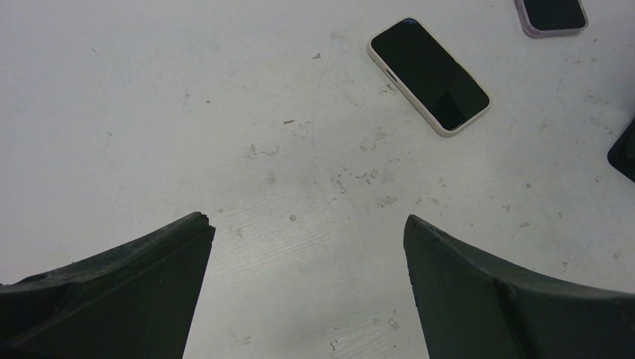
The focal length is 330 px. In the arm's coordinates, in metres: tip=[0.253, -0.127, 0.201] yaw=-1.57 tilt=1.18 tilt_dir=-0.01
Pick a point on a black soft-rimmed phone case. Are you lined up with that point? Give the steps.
Black soft-rimmed phone case: at (622, 149)
Where the gripper would land if lowered straight down: (308, 253)
Gap right in the picture ~ 0.346 m
Gap up in the picture ~ 0.114 m
Picture right, in the arm's axes = (cos(yaw), sin(yaw)) = (cos(-1.57), sin(-1.57)) = (0.001, -1.000)
Picture up, in the arm's axes = (-sin(yaw), cos(yaw)) = (1.000, 0.001)
Move = gap right * picture right + gap up * picture up = 0.346 * (0.001, -1.000) + 0.114 * (1.000, 0.001) = (0.114, -0.346) m
Target = tip + move = (0.253, -0.127) + (0.114, -0.346) = (0.367, -0.473) m
Length of the move = sqrt(0.114**2 + (-0.346)**2) = 0.364 m
Lined up (within 0.02 m)? 0.364 >= 0.02, so no
